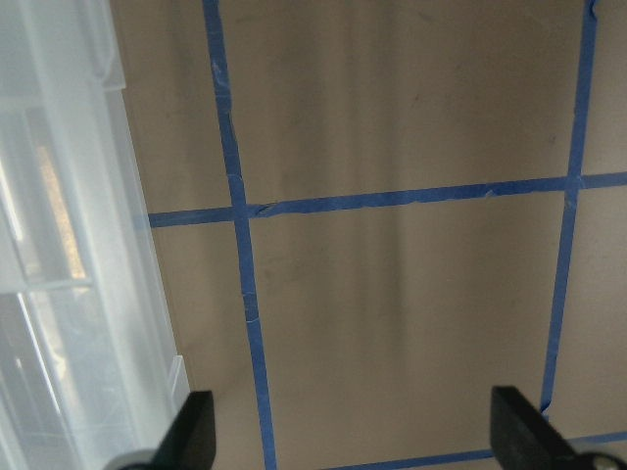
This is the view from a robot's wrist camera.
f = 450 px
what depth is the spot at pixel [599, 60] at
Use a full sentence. The camera is separated from the spot at pixel [599, 60] by 11.7 in.
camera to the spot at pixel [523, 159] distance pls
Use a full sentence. The distance from the camera to the spot at pixel [523, 159] is 12.4 in.
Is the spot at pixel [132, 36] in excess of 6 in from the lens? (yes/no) Yes
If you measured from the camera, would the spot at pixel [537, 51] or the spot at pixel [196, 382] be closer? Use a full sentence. For the spot at pixel [537, 51] versus the spot at pixel [196, 382], closer to the camera is the spot at pixel [537, 51].
